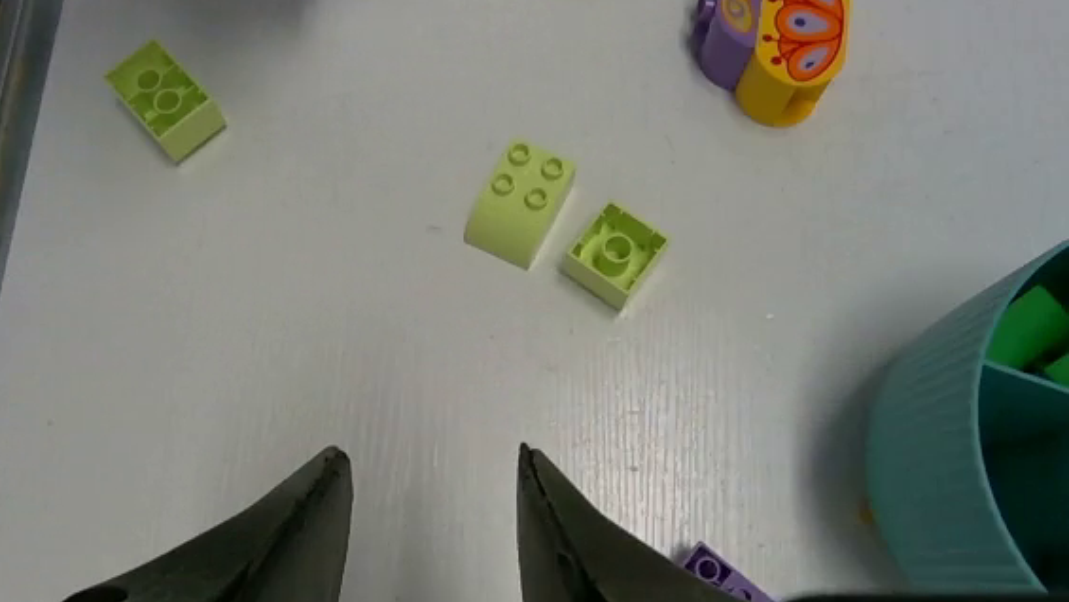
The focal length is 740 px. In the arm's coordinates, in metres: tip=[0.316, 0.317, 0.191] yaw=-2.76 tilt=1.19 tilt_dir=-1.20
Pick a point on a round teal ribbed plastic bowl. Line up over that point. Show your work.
Round teal ribbed plastic bowl: pixel (937, 513)
Going straight down, the gripper lands at: (437, 542)
Error right in the picture ≈ 0.157 m
Error up in the picture ≈ 0.002 m
Picture right, in the arm's axes = (cos(yaw), sin(yaw)) = (cos(-2.76), sin(-2.76)) = (-0.928, -0.372)
Picture up, in the arm's axes = (-sin(yaw), cos(yaw)) = (0.372, -0.928)
Move = error right × picture right + error up × picture up = 0.157 × (-0.928, -0.372) + 0.002 × (0.372, -0.928) = (-0.145, -0.060) m
Target = tip + move = (0.316, 0.317) + (-0.145, -0.060) = (0.171, 0.257) m
Length of the move = √((-0.145)² + (-0.060)²) = 0.157 m
Lined up before the move (within 0.02 m)? 0.157 ≥ 0.02, so no
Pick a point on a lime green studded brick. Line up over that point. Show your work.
Lime green studded brick: pixel (150, 84)
Going straight down, the gripper lands at: (437, 542)
Error right in the picture ≈ -0.139 m
Error up in the picture ≈ 0.208 m
Picture right, in the arm's axes = (cos(yaw), sin(yaw)) = (cos(-2.76), sin(-2.76)) = (-0.928, -0.372)
Picture up, in the arm's axes = (-sin(yaw), cos(yaw)) = (0.372, -0.928)
Move = error right × picture right + error up × picture up = -0.139 × (-0.928, -0.372) + 0.208 × (0.372, -0.928) = (0.206, -0.141) m
Target = tip + move = (0.316, 0.317) + (0.206, -0.141) = (0.522, 0.176) m
Length of the move = √(0.206² + (-0.141)²) = 0.250 m
Lined up before the move (within 0.02 m)? 0.250 ≥ 0.02, so no
